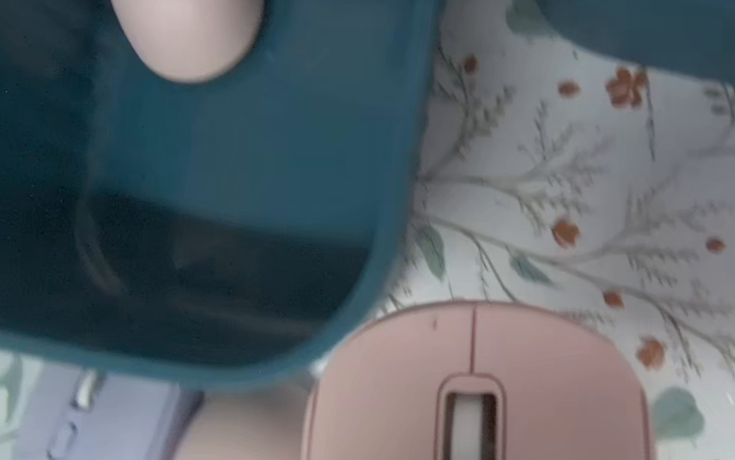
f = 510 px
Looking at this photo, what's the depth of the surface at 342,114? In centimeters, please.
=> ~23.2 centimeters.
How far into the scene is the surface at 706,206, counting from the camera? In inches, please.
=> ~7.2 inches.
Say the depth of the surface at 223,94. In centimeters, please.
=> ~24.9 centimeters.
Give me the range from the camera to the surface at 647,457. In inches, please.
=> ~3.1 inches.
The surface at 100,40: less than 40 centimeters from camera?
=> Yep.
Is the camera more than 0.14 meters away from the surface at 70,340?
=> Yep.
